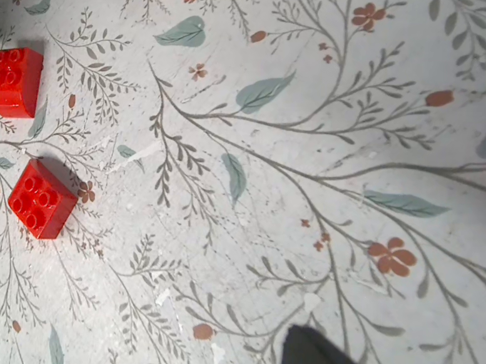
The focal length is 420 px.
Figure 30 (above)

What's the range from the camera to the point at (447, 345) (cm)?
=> By my estimate, the point at (447, 345) is 21.8 cm from the camera.
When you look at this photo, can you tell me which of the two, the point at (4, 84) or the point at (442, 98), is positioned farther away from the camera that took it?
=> Comparing how far the point at (4, 84) and the point at (442, 98) are from the camera, the farther is the point at (4, 84).
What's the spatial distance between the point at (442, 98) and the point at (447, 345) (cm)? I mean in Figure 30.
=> Going straight from the point at (442, 98) to the point at (447, 345) covers 9.4 cm.
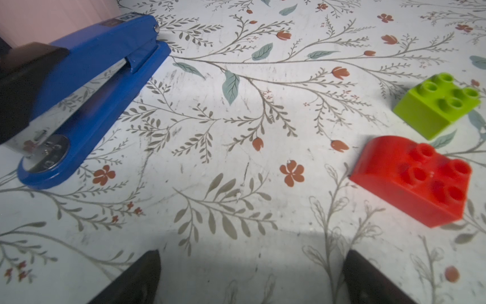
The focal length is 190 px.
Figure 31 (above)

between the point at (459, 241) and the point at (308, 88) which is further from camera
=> Depth comparison of the point at (459, 241) and the point at (308, 88): the farther is the point at (308, 88).
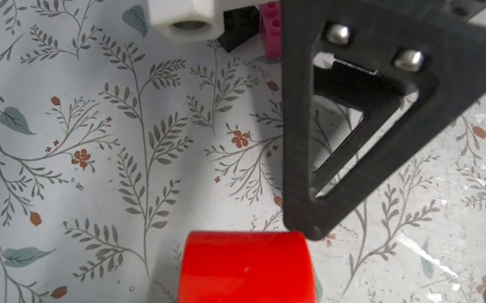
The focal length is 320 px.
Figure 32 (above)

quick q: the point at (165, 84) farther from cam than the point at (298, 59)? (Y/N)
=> Y
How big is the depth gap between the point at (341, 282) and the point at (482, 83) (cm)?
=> Relative to the point at (482, 83), the point at (341, 282) is further back by 10.2 cm.
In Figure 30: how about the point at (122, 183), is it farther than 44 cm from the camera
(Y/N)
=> N
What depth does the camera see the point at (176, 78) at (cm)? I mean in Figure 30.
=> In camera coordinates, the point at (176, 78) has a depth of 25.9 cm.
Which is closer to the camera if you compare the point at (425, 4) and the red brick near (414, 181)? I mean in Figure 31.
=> Between the point at (425, 4) and the red brick near (414, 181), the one closer to the camera is the red brick near (414, 181).
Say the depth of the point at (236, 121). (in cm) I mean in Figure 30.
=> The point at (236, 121) has a depth from the camera of 24.7 cm.
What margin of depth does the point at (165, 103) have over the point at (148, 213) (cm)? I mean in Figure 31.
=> The point at (165, 103) is farther from the camera than the point at (148, 213) by 4.5 cm.
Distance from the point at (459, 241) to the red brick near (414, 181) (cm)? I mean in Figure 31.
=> The straight-line distance between the red brick near (414, 181) and the point at (459, 241) is 4.2 cm.
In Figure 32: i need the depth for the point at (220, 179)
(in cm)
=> Looking through the camera, the point at (220, 179) is about 21.9 cm away.
